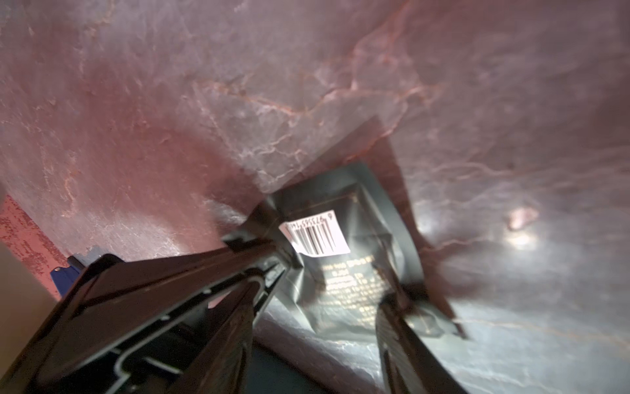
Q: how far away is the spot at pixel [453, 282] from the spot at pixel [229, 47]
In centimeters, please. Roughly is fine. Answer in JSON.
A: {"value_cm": 11}
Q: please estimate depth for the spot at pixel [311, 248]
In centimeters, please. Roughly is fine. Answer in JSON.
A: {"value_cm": 10}
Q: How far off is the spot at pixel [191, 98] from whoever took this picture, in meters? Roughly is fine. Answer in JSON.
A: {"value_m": 0.09}
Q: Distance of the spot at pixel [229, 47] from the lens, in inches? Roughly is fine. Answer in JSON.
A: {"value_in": 3}
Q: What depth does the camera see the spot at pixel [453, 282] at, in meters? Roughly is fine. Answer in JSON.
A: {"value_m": 0.08}
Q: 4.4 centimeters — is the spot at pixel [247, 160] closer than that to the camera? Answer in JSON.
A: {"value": false}
